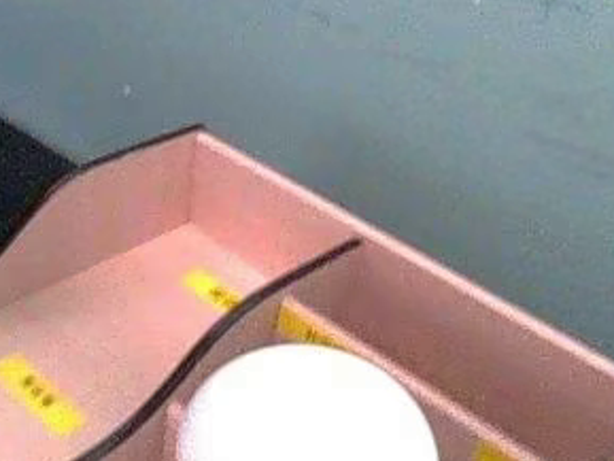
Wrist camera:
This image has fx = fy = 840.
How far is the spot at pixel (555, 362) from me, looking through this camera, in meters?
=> 0.316
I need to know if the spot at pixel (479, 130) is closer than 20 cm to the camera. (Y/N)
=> N
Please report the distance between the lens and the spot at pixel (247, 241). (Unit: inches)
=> 16.4
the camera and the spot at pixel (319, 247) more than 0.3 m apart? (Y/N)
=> Y
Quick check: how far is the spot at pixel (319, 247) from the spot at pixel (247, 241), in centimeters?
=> 4.8
